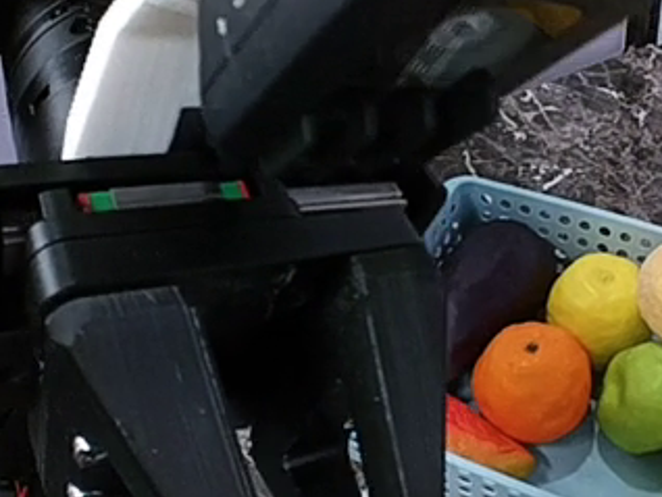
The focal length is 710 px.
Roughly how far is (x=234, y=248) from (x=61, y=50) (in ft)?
0.233

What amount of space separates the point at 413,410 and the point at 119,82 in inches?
2.76

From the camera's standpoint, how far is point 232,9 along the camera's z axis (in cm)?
7.4

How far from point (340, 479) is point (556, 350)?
29.1 cm

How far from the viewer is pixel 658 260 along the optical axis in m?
0.384

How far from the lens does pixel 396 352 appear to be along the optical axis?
0.117 meters

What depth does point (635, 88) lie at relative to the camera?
0.687 meters

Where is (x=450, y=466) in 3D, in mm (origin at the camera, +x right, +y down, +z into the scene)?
(63, 117, 367)

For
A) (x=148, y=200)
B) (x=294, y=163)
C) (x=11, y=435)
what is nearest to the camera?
(x=294, y=163)

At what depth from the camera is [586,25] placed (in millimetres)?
69

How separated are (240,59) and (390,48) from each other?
0.055 feet

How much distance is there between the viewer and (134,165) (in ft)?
0.376

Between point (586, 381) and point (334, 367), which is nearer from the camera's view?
point (334, 367)

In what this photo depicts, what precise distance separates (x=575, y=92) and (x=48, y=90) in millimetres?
646

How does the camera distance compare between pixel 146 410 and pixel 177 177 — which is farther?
pixel 177 177

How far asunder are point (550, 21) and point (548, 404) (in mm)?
361

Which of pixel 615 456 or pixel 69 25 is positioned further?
pixel 615 456

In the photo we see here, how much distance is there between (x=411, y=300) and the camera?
0.122 meters

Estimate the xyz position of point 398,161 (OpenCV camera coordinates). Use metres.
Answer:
(0.008, -0.011, 0.089)

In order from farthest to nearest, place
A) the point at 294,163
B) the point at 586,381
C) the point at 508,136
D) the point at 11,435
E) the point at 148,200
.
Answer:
the point at 508,136 > the point at 11,435 > the point at 586,381 > the point at 148,200 > the point at 294,163

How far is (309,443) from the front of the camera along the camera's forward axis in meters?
0.147

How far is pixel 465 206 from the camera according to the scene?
50.6 centimetres

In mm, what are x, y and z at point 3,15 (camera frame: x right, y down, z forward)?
(-91, -64, 177)
